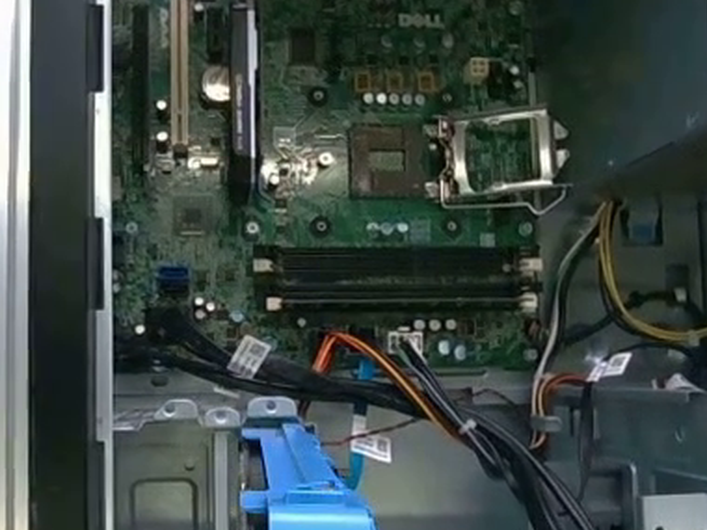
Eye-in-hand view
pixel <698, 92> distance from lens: 32 centimeters
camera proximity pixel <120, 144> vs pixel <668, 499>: Pixel <668, 499>
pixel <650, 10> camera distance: 36 centimeters
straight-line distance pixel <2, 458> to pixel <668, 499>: 33 centimeters
